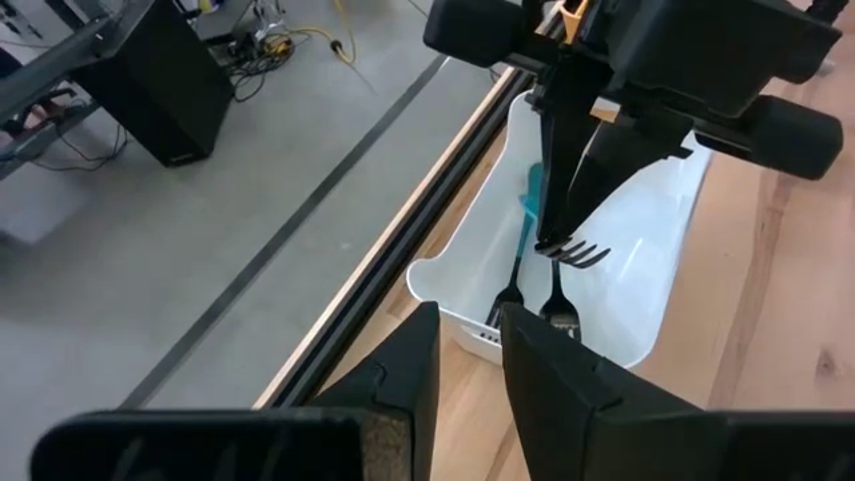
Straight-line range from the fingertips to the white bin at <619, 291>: 0.225 m.
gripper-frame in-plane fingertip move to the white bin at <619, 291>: Right by 0.119 m / down by 0.078 m.
